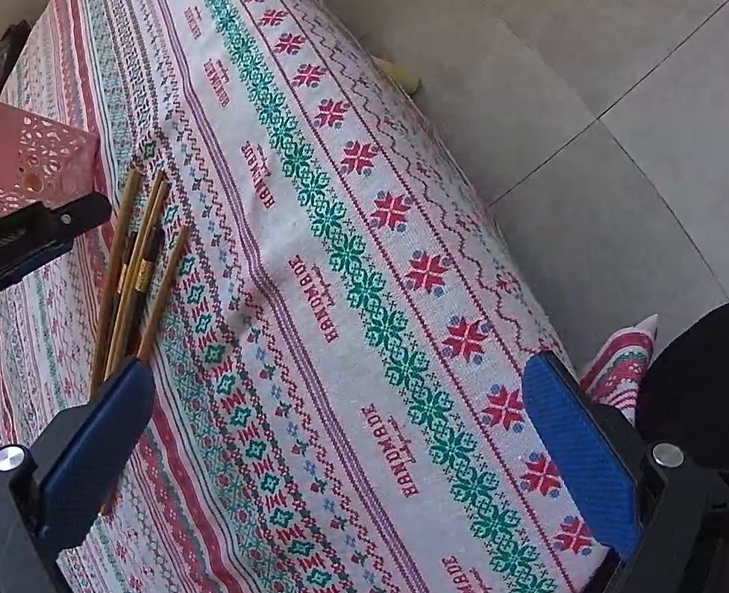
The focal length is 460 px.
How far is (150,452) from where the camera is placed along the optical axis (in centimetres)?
25.4

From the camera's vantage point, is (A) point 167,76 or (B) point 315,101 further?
(A) point 167,76

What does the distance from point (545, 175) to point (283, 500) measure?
39.3 cm

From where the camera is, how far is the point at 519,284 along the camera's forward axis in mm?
172

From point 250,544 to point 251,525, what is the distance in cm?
1.1

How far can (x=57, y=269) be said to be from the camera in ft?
1.095

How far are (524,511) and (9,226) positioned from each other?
8.79 inches

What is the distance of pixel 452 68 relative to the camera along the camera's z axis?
48.3 centimetres

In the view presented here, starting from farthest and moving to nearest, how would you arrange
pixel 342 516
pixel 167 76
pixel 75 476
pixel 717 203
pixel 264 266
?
pixel 717 203
pixel 167 76
pixel 264 266
pixel 342 516
pixel 75 476

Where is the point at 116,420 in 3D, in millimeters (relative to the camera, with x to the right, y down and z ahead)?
(-53, 29, 88)

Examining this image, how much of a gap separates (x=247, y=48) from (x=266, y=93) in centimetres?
4.0

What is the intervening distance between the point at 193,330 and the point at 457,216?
0.146 meters

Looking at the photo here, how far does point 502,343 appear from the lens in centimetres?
15.5

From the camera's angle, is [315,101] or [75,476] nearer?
[75,476]

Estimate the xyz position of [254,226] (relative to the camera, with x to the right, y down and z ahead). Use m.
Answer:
(-0.052, -0.032, 0.210)

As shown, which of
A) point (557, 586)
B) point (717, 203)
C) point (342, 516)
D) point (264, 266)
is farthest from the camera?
point (717, 203)

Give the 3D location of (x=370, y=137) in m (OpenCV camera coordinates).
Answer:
(0.003, -0.066, 0.184)

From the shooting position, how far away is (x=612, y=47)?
1.283ft

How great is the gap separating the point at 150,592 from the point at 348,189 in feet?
1.022

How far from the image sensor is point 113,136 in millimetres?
292

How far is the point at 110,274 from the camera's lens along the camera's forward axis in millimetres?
273

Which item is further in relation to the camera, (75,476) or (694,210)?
(694,210)

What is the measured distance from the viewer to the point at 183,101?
23.9 cm
